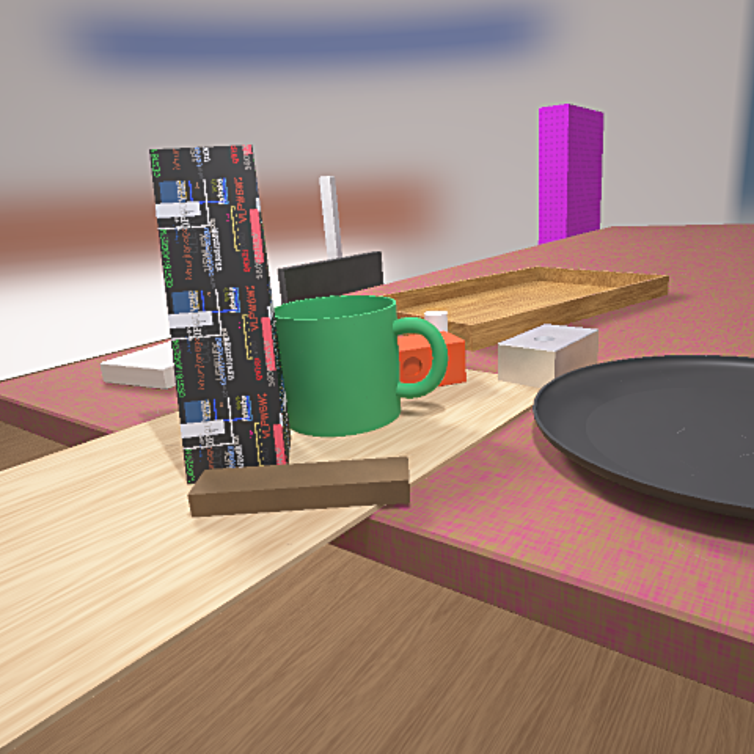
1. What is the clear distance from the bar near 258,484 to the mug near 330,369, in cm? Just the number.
6.0
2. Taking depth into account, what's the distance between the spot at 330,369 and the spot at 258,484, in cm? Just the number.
9.0
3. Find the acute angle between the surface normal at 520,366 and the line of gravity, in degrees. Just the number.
90
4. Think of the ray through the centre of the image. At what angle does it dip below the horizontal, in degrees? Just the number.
17
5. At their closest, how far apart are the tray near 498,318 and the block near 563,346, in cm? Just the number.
7.0
